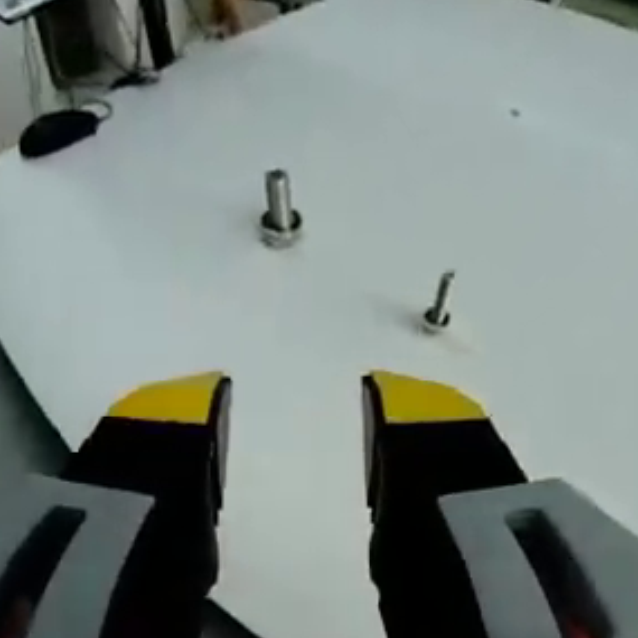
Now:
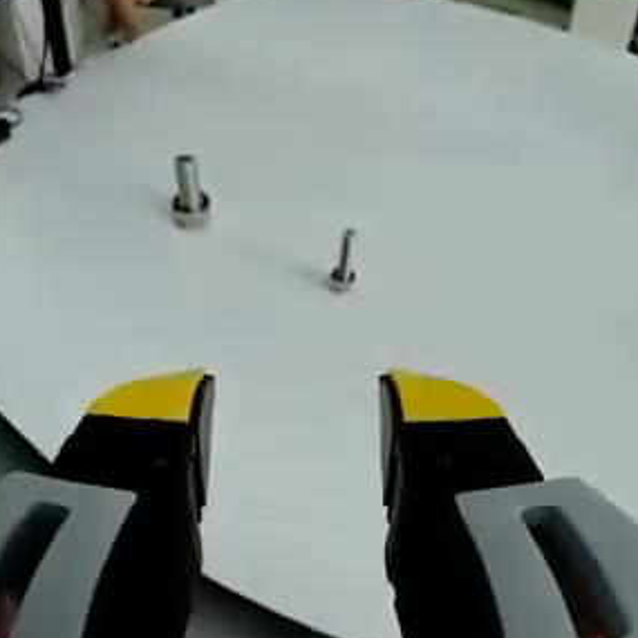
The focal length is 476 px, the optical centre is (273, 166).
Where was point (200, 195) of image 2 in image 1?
[291, 214]
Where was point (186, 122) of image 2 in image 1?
[281, 131]
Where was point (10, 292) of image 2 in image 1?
[79, 300]
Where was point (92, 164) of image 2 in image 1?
[180, 170]
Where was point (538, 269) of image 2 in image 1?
[636, 324]
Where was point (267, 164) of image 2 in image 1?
[365, 183]
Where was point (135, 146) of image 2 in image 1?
[227, 153]
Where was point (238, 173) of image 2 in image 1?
[331, 190]
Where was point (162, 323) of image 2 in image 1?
[234, 352]
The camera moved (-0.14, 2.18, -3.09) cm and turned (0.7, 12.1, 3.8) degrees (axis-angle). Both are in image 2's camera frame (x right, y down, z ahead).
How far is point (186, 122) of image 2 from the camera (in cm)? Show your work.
In image 1: (281, 131)
Lens distortion: small
Without the rotation = (281, 131) rotated by (-0.7, -12.1, -3.8) degrees = (177, 139)
Parallax in y = 139 - 122 = 17 px
Pixels from centre = 139 - 166 = -27 px
Depth = (focal length · move down - pixels from centre · move ahead) / parallax = (476 · 2.18 - (-27) · (-3.09)) / 17 = (1037.68 - 83.43) / 17 = 954.25 / 17 = 56.1 cm
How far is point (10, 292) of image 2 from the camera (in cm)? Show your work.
In image 1: (79, 300)
Lens distortion: too large to triangulate
Depth by eye ≈ 34.9 cm
